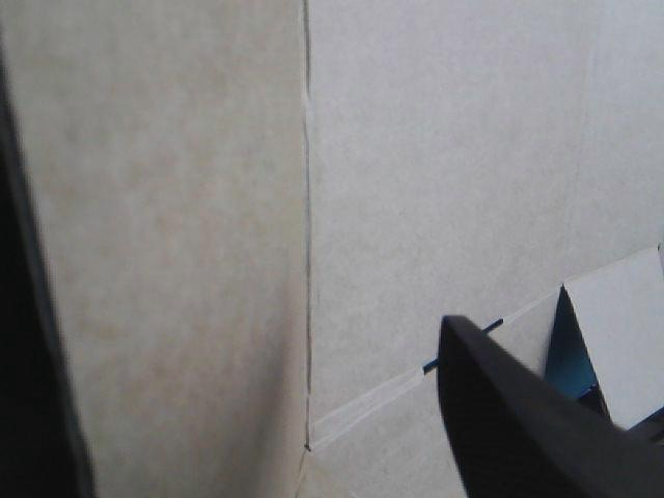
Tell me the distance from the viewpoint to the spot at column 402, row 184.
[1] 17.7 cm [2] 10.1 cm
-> 1
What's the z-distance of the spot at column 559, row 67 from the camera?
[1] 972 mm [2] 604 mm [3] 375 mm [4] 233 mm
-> 4
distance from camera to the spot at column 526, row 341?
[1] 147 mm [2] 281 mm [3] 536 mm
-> 2
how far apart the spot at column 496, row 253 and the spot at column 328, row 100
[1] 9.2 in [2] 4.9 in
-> 2
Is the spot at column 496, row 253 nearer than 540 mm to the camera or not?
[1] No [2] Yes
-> 2
